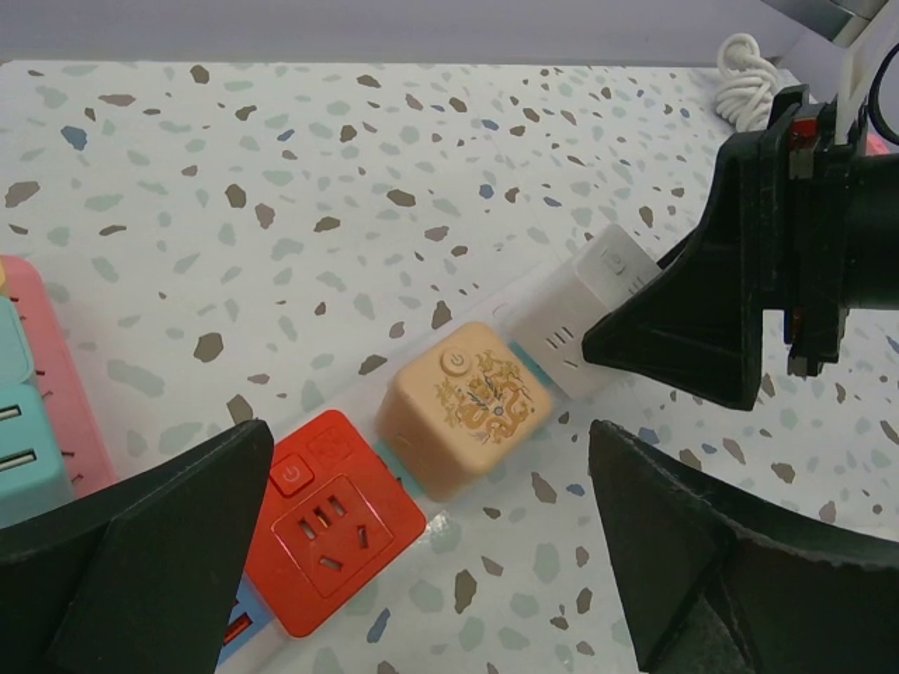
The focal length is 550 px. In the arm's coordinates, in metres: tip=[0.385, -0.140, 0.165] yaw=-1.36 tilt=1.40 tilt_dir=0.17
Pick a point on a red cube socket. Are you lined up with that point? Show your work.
Red cube socket: pixel (339, 518)
Spot straight below the gripper: (388, 497)
Offset right in the image ≈ -0.017 m
Offset up in the image ≈ -0.009 m
Image right, in the arm's axes = (cos(yaw), sin(yaw)) = (cos(-1.36), sin(-1.36)) = (0.209, -0.978)
Image up, in the arm's axes = (-sin(yaw), cos(yaw)) = (0.978, 0.209)
Move = offset right × image right + offset up × image up = -0.017 × (0.209, -0.978) + (-0.009) × (0.978, 0.209) = (-0.012, 0.015) m
Goal = tip + move = (0.385, -0.140) + (-0.012, 0.015) = (0.373, -0.125) m
Distance to move = √((-0.012)² + 0.015²) = 0.019 m
Lined up (within 0.02 m)? 0.019 < 0.02, so yes
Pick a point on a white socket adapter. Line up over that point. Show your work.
White socket adapter: pixel (607, 273)
Spot straight below the gripper: (388, 497)
Offset right in the image ≈ 0.095 m
Offset up in the image ≈ 0.109 m
Image right, in the arm's axes = (cos(yaw), sin(yaw)) = (cos(-1.36), sin(-1.36)) = (0.209, -0.978)
Image up, in the arm's axes = (-sin(yaw), cos(yaw)) = (0.978, 0.209)
Move = offset right × image right + offset up × image up = 0.095 × (0.209, -0.978) + 0.109 × (0.978, 0.209) = (0.126, -0.070) m
Goal = tip + move = (0.385, -0.140) + (0.126, -0.070) = (0.511, -0.210) m
Distance to move = √(0.126² + (-0.070)²) = 0.144 m
Already lined up (within 0.02 m)? 0.144 ≥ 0.02, so no
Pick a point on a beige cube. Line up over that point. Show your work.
Beige cube: pixel (464, 403)
Spot straight below the gripper: (388, 497)
Offset right in the image ≈ 0.029 m
Offset up in the image ≈ 0.042 m
Image right, in the arm's axes = (cos(yaw), sin(yaw)) = (cos(-1.36), sin(-1.36)) = (0.209, -0.978)
Image up, in the arm's axes = (-sin(yaw), cos(yaw)) = (0.978, 0.209)
Move = offset right × image right + offset up × image up = 0.029 × (0.209, -0.978) + 0.042 × (0.978, 0.209) = (0.047, -0.020) m
Goal = tip + move = (0.385, -0.140) + (0.047, -0.020) = (0.432, -0.160) m
Distance to move = √(0.047² + (-0.020)²) = 0.051 m
Already lined up (within 0.02 m)? 0.051 ≥ 0.02, so no
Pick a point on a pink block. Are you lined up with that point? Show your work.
Pink block: pixel (89, 464)
Spot straight below the gripper: (388, 497)
Offset right in the image ≈ -0.120 m
Offset up in the image ≈ 0.021 m
Image right, in the arm's axes = (cos(yaw), sin(yaw)) = (cos(-1.36), sin(-1.36)) = (0.209, -0.978)
Image up, in the arm's axes = (-sin(yaw), cos(yaw)) = (0.978, 0.209)
Move = offset right × image right + offset up × image up = -0.120 × (0.209, -0.978) + 0.021 × (0.978, 0.209) = (-0.005, 0.122) m
Goal = tip + move = (0.385, -0.140) + (-0.005, 0.122) = (0.380, -0.018) m
Distance to move = √((-0.005)² + 0.122²) = 0.122 m
Lined up (within 0.02 m)? 0.122 ≥ 0.02, so no
